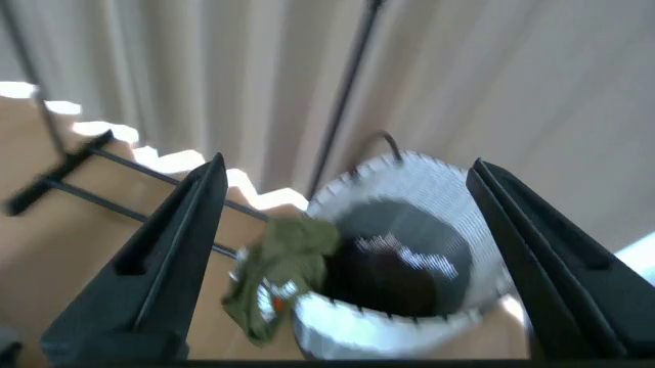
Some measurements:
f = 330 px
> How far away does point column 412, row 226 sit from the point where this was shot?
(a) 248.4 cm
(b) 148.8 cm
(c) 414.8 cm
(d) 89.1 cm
(d) 89.1 cm
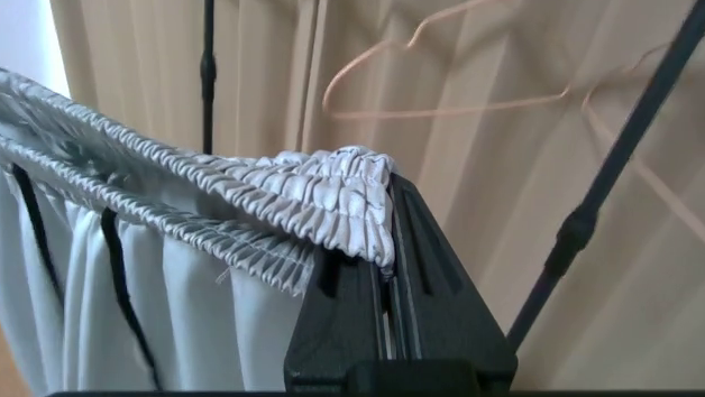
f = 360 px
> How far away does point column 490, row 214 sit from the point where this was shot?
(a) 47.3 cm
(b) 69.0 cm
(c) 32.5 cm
(b) 69.0 cm
